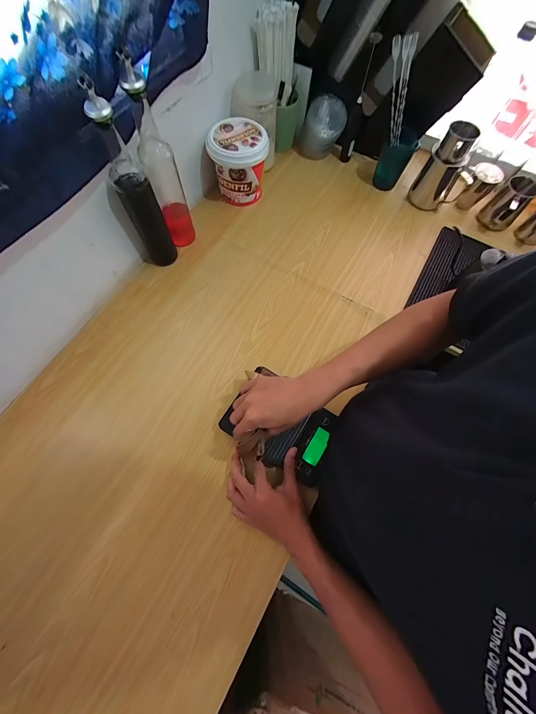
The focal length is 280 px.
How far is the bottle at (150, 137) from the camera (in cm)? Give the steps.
Edges: (117, 52), (189, 245)
Actual size ≈ 38.1 cm
Size in pixels = √((189 - 117)² + (245 - 52)²) = 206 px
Distance from the camera = focal length × actual size / size in pixels = 280 × 38.1 / 206 = 51.8 cm
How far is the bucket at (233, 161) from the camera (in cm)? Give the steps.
Edges: (237, 117), (237, 206)
Actual size ≈ 20.7 cm
Size in pixels = 206 - 117 = 89 px
Distance from the camera = focal length × actual size / size in pixels = 280 × 20.7 / 89 = 65.1 cm
